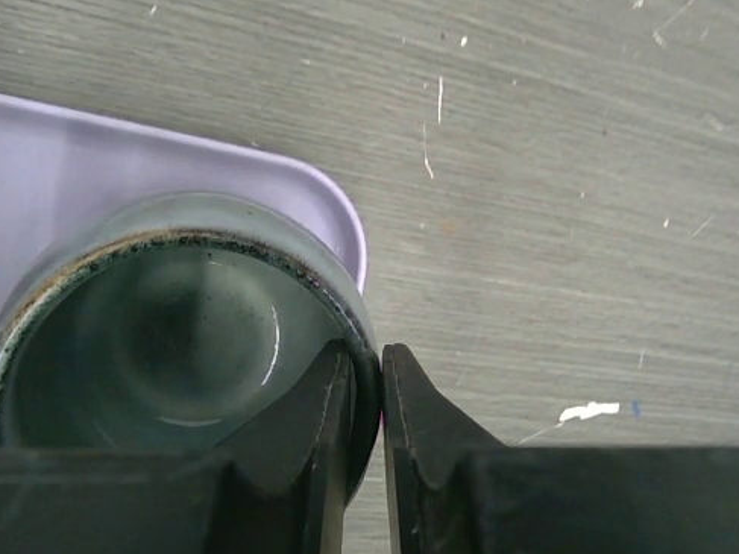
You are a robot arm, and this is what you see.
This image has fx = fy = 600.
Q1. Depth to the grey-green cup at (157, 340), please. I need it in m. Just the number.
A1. 0.17

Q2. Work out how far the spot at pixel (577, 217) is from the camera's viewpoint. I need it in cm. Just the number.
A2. 25

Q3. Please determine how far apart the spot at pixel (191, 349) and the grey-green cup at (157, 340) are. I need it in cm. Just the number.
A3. 1

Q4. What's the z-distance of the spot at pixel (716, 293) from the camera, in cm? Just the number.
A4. 28

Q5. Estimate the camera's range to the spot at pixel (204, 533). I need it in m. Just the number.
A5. 0.04

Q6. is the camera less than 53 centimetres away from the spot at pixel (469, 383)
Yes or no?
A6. Yes

